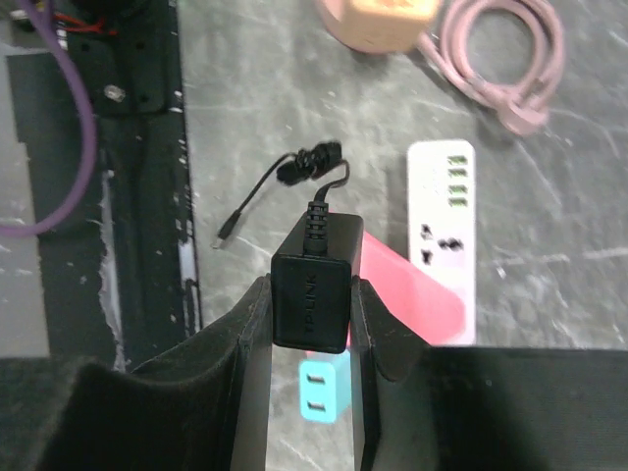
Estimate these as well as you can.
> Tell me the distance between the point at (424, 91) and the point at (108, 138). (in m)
0.256
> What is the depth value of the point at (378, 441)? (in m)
0.064
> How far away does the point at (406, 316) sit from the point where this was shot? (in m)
0.301
